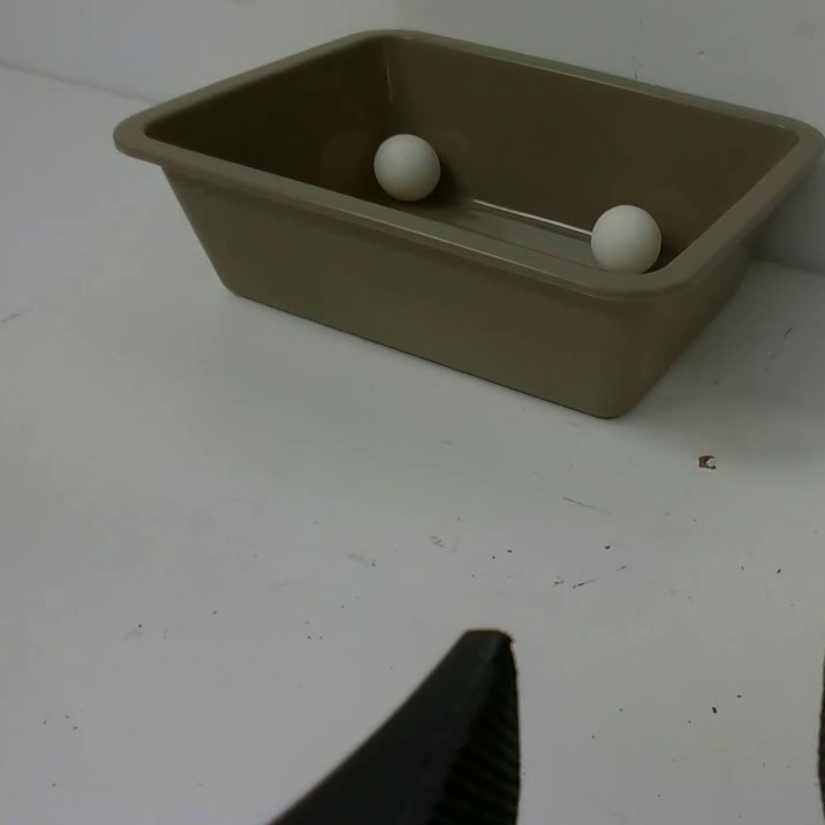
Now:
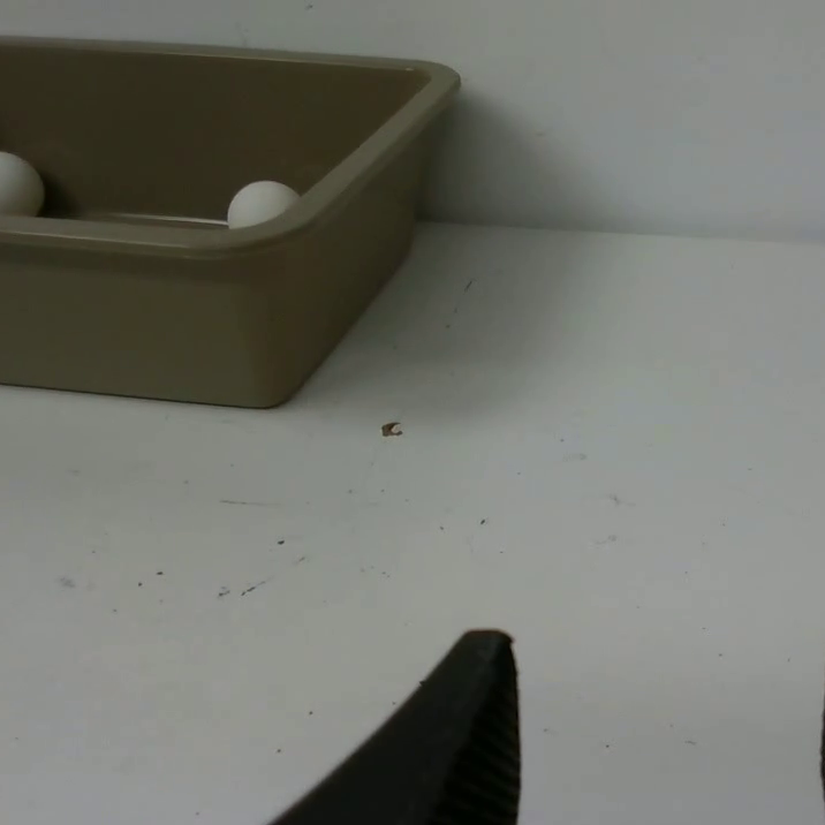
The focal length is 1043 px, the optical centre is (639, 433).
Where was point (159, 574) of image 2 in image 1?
[507, 552]
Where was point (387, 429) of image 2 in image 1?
[703, 460]
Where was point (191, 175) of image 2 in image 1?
[564, 184]
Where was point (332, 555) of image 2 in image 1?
[647, 571]
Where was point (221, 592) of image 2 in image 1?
[555, 581]
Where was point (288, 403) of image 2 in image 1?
[623, 418]
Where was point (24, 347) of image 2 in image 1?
[424, 327]
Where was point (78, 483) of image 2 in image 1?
[450, 454]
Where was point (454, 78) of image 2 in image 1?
[820, 143]
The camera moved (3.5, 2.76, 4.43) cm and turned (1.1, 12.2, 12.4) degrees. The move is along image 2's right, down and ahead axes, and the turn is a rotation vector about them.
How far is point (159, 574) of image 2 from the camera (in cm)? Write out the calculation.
In image 1: (507, 552)
Lens distortion: small
Corrected for the turn = (507, 552) rotated by (-1.1, -12.2, -12.4) degrees = (306, 630)
Shift in x = 306 - 159 = 147 px
Pixels from centre = 306 - 639 = -333 px
Depth = (focal length · move right - pixels from centre · move ahead) / shift = (1043 · 3.5 - (-333) · 4.43) / 147 = (3650.5 - (-1475.19)) / 147 = 5125.69 / 147 = 34.9 cm
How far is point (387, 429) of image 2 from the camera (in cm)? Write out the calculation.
In image 1: (703, 460)
Lens distortion: small
Corrected for the turn = (703, 460) rotated by (-1.1, -12.2, -12.4) degrees = (488, 490)
Shift in x = 488 - 387 = 101 px
Pixels from centre = 488 - 639 = -151 px
Depth = (focal length · move right - pixels from centre · move ahead) / shift = (1043 · 3.5 - (-151) · 4.43) / 101 = (3650.5 - (-668.93)) / 101 = 4319.43 / 101 = 42.8 cm
